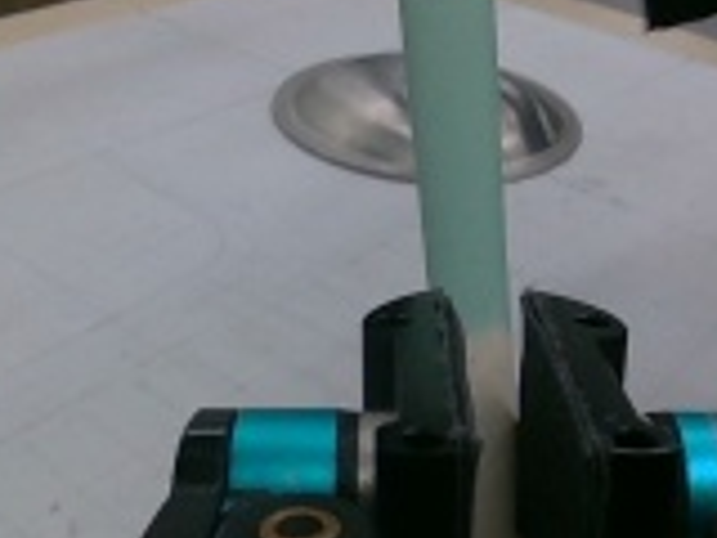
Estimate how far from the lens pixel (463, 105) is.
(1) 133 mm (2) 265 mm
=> (1)
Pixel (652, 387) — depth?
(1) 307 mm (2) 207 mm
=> (1)
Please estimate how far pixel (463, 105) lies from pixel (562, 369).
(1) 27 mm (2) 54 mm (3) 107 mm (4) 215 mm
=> (2)
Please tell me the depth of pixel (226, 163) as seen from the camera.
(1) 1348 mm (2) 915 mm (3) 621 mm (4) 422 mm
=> (4)
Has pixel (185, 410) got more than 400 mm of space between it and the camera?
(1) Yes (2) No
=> (2)
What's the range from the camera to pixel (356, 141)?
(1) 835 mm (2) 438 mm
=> (2)
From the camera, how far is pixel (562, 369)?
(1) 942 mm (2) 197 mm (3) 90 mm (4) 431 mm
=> (3)
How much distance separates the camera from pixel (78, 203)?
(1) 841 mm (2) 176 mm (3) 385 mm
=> (3)
